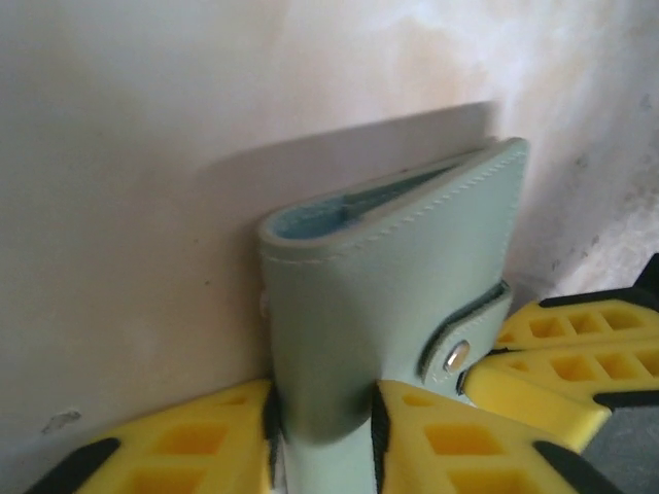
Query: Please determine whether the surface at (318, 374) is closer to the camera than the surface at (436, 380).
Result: yes
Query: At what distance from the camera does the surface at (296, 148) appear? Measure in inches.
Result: 2.7 inches
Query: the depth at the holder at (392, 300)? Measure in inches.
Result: 3.1 inches
